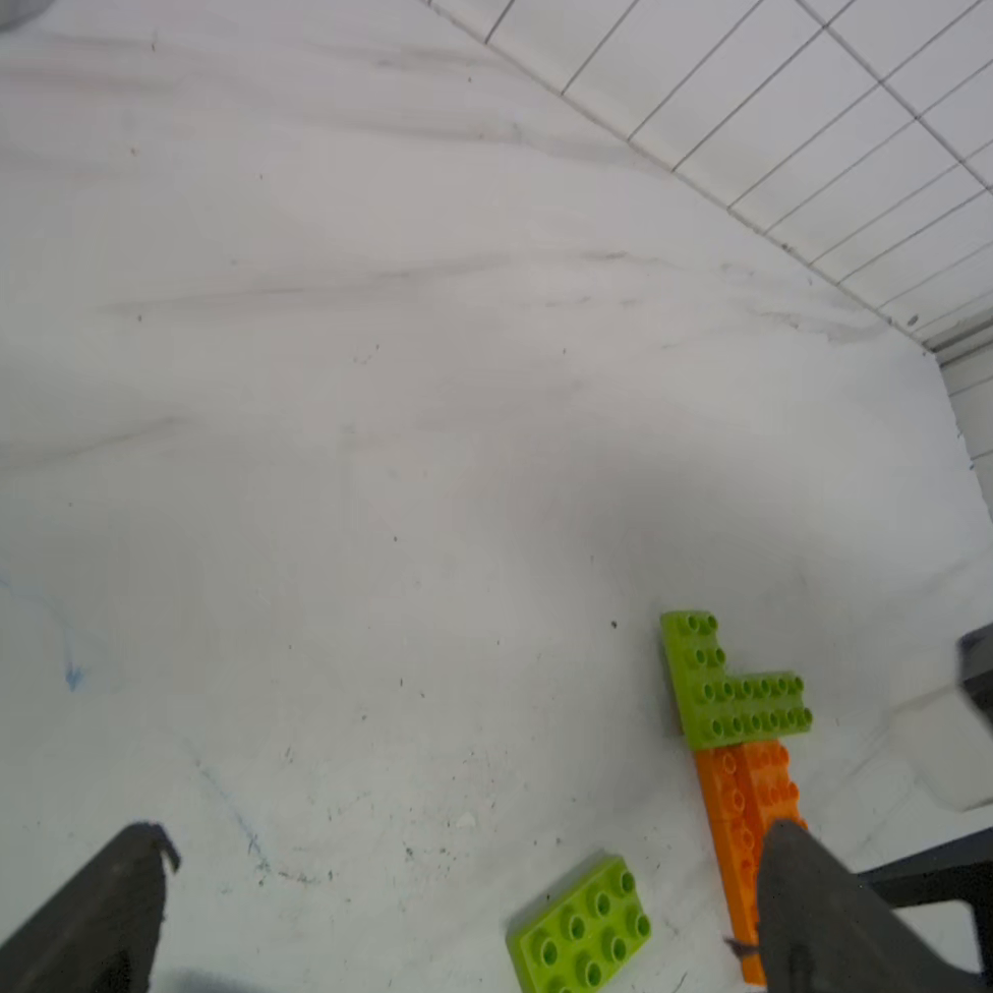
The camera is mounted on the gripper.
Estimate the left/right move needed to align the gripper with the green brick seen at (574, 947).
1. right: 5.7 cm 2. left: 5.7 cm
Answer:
1. right: 5.7 cm
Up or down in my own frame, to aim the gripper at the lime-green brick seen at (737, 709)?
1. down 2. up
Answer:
1. down
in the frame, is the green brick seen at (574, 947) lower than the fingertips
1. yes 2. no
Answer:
1. yes
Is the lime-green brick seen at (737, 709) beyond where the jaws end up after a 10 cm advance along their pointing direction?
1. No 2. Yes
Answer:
2. Yes
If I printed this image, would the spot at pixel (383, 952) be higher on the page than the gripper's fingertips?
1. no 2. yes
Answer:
1. no
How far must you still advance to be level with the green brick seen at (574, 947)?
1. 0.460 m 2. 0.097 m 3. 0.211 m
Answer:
2. 0.097 m
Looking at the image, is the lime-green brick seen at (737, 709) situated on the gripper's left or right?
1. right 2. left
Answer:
1. right
